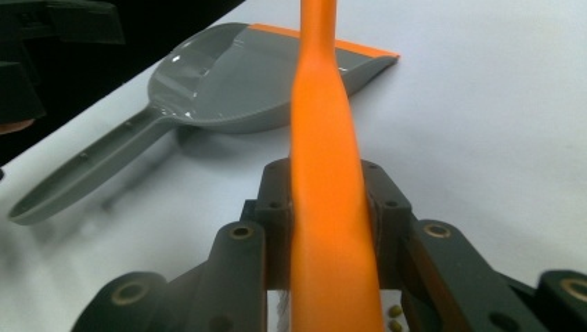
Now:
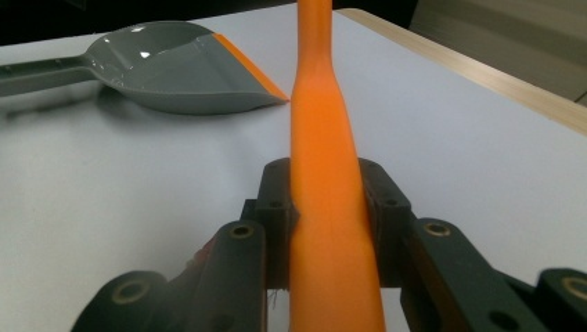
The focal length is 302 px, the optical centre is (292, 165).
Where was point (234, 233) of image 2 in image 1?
on the gripper
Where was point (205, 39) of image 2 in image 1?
[243, 35]
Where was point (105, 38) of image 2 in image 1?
[157, 75]
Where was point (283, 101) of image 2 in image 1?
[394, 59]
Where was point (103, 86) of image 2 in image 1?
[179, 131]
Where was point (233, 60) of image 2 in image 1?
[296, 40]
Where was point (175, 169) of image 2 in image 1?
hidden
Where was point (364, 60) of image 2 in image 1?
out of view
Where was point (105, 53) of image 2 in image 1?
[165, 92]
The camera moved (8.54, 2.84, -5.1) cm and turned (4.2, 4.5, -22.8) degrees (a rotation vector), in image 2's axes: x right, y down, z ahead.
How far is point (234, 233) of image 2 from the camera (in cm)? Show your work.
In image 1: it moves with the camera, so can't triangulate
Depth ≈ 7.1 cm
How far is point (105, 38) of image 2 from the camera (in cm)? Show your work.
In image 1: (157, 75)
Lens distortion: small
With the camera's turn undone = (157, 75) rotated by (-4.2, -4.5, 22.8) degrees = (174, 46)
Parallax in x = 174 - 105 = 69 px
Pixels from centre = 174 - 292 = -118 px
Depth = (focal length * move right - pixels from centre * move ahead) / parallax = (302 * 8.54 - (-118) * (-5.1)) / 69 = (2579.08 - 601.8) / 69 = 1977.28 / 69 = 28.7 cm
